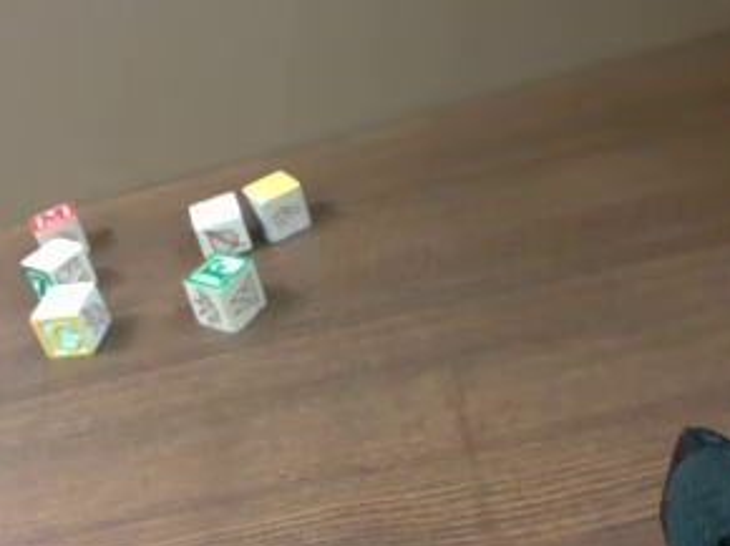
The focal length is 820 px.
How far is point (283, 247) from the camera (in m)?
0.507
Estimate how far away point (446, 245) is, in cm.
45.9
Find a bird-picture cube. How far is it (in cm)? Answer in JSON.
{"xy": [220, 285], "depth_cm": 43.5}
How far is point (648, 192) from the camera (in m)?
0.453
